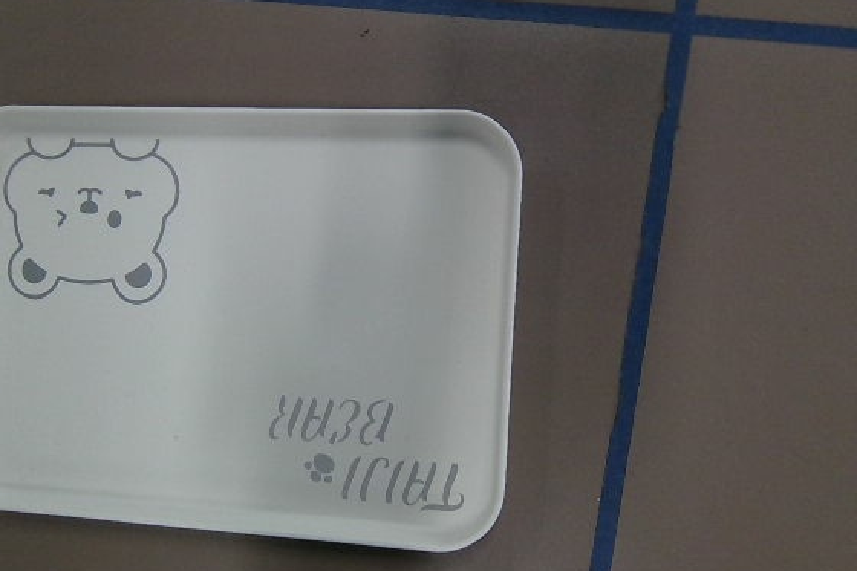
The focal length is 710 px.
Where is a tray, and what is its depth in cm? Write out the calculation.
Location: (233, 319)
Opposite edges: (219, 529), (242, 109)
Span in pixels = sqrt((242 - 219)**2 + (529 - 109)**2) = 421 px
Actual span ~ 22.4 cm
Distance from the camera = focal length * actual span / span in pixels = 710 * 22.4 / 421 = 37.8 cm
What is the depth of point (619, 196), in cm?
35.5
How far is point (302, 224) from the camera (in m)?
0.376
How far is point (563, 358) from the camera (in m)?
0.358
